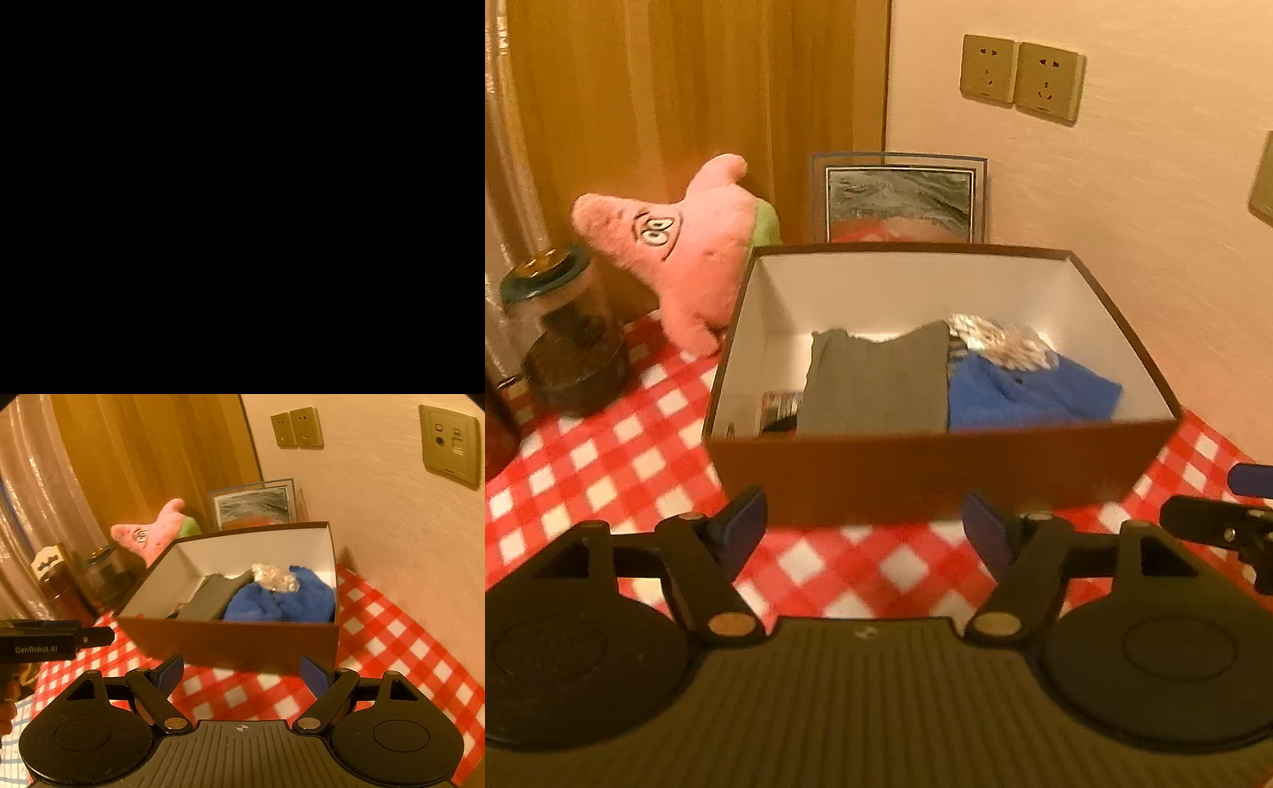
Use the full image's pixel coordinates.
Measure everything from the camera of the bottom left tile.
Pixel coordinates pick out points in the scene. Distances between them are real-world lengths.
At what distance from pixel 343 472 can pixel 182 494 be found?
0.435 metres

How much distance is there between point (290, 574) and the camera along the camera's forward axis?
36.5 centimetres

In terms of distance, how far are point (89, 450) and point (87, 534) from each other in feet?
3.315

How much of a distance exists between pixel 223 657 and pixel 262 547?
24.4 centimetres

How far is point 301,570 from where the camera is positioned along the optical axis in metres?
0.450

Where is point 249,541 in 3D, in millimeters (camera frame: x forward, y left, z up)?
(448, -14, 126)

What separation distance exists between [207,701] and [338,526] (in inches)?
16.27

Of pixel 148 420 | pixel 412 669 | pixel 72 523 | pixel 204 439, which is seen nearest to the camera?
pixel 412 669

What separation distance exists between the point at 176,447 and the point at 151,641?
50.4cm

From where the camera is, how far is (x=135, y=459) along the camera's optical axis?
0.462 m

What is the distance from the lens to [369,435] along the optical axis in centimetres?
22.8

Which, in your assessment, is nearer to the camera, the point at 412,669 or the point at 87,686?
the point at 87,686

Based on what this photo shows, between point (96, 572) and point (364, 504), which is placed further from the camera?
point (96, 572)

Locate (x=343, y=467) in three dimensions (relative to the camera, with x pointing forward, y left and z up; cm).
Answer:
(32.2, -18.0, 24.3)

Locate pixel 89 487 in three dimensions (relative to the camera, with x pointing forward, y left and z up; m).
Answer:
(0.449, 0.414, 0.313)

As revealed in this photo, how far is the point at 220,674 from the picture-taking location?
1.128ft

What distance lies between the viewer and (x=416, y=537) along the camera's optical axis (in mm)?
248

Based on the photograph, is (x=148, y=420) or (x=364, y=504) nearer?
(x=364, y=504)

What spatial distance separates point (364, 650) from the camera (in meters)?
0.303

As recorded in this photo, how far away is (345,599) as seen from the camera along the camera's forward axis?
1.270 feet

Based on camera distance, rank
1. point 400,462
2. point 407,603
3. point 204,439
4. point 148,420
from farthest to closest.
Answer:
point 204,439 → point 148,420 → point 407,603 → point 400,462

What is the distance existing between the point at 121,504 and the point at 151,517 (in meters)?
0.098

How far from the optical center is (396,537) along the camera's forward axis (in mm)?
289
